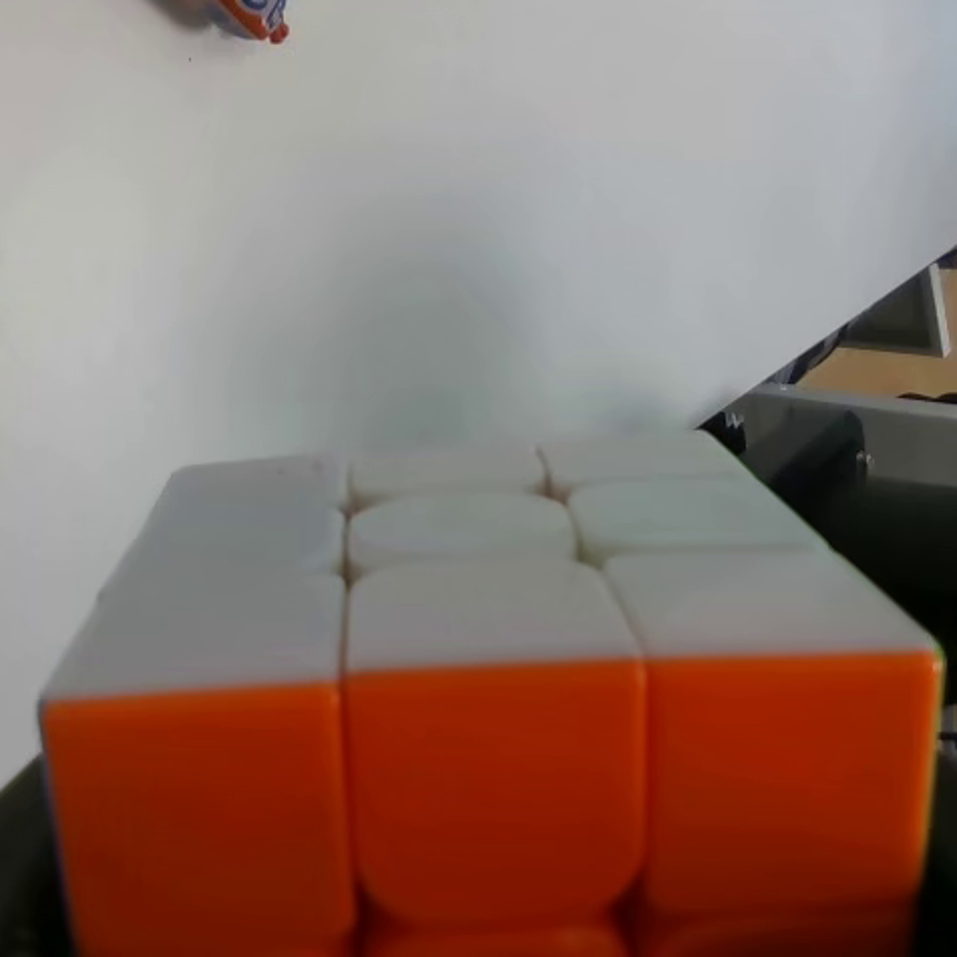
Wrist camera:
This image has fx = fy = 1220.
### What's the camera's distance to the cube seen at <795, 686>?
72 mm

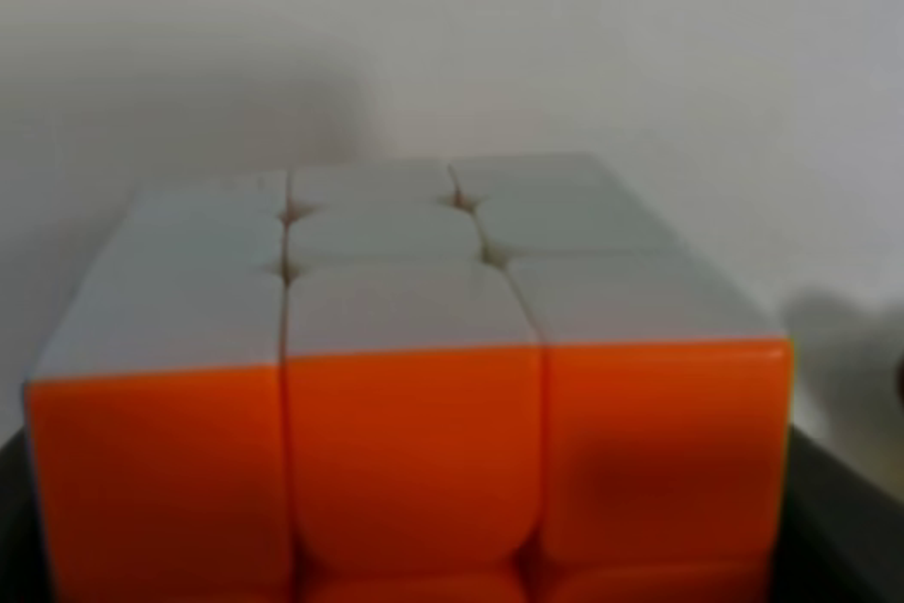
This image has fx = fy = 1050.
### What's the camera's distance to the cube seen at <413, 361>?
73 mm

